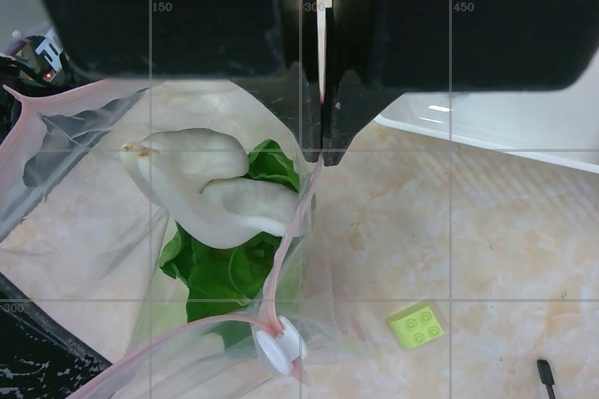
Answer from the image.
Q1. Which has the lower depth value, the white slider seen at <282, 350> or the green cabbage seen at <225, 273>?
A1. The white slider

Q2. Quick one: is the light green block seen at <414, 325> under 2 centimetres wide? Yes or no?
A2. No

